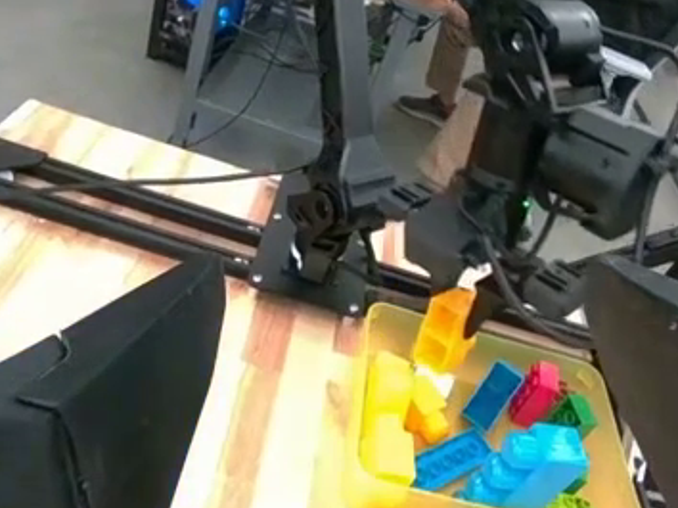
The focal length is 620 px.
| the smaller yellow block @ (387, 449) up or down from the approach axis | down |
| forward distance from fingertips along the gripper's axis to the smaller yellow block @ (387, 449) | 292 mm |
